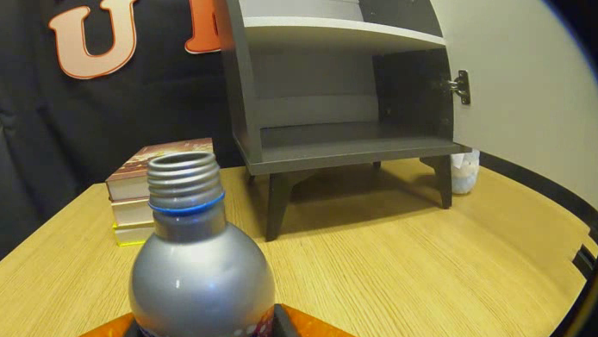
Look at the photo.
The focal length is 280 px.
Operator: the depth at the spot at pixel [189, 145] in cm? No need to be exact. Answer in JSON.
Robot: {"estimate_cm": 55}
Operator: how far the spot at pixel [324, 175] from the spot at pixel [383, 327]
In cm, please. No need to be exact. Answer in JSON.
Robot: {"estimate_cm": 44}
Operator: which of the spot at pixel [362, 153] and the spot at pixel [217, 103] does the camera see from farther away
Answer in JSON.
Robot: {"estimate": "spot at pixel [217, 103]"}
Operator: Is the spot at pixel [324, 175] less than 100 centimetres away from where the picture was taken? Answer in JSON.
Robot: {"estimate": true}
